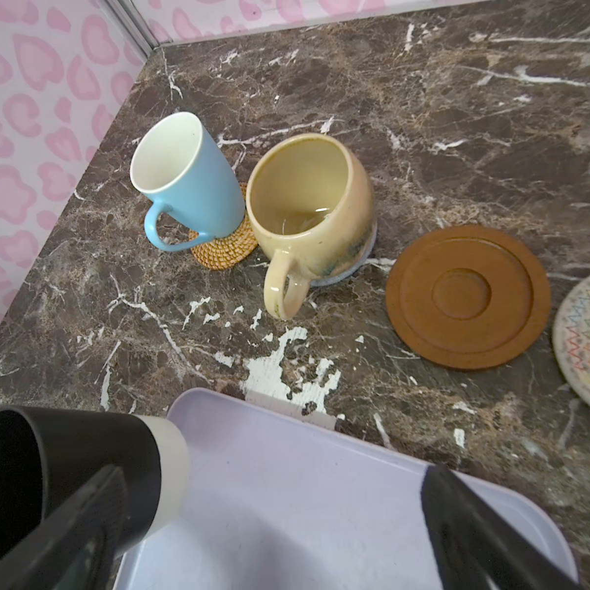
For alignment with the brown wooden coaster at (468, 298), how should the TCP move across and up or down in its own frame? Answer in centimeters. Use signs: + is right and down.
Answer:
+15.5, +3.0
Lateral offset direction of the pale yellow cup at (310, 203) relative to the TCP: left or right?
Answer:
right
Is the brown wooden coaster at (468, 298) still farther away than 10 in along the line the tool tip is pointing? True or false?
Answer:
False
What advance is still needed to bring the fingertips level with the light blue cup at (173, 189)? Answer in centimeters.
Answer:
24.0
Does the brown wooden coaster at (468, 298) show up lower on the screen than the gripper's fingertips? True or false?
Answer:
False
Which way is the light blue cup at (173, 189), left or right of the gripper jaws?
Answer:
left
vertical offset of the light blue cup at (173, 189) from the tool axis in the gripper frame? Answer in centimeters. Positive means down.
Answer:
-3.3
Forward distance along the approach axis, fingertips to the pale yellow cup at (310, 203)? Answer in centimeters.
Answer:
25.5
